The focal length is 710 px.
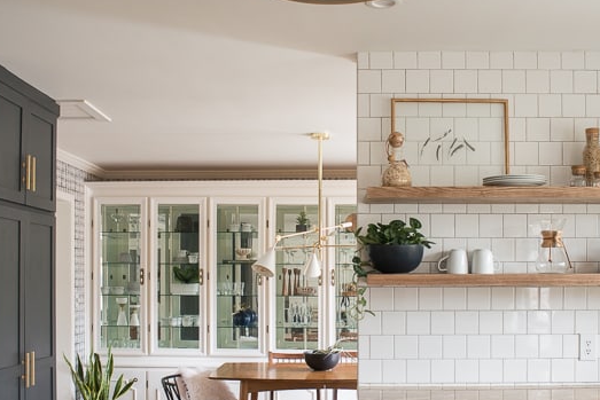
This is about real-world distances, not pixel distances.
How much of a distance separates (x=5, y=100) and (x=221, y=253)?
3220mm

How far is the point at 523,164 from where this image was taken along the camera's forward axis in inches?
133

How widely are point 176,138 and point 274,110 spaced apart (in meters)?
1.19

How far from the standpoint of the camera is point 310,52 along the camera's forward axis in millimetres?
3426

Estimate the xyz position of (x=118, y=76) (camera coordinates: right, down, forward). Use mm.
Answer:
(-942, -643, 3801)

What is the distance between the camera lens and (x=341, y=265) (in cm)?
661

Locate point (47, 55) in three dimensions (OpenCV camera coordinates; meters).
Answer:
(-1.19, -0.68, 3.46)

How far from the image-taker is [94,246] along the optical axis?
6611mm

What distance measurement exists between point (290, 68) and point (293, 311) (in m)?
3.32

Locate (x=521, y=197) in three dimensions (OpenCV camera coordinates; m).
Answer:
(0.98, -0.01, 3.10)

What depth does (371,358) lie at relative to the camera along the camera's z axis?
3309 millimetres

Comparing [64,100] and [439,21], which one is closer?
[439,21]

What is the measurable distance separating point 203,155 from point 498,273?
351 cm

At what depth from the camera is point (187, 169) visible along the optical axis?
22.9 feet

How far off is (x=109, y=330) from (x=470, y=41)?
4.59 meters

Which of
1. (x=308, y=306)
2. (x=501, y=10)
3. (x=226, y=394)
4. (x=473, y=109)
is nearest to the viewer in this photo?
(x=501, y=10)

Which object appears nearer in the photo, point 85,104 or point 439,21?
point 439,21

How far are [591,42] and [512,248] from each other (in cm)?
102

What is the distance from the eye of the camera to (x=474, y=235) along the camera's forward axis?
3.36m

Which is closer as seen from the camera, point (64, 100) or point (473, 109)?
point (473, 109)

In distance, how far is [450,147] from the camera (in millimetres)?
3388

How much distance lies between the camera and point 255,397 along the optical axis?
4.95 meters

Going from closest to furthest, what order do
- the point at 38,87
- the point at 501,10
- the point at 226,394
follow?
the point at 501,10 → the point at 38,87 → the point at 226,394
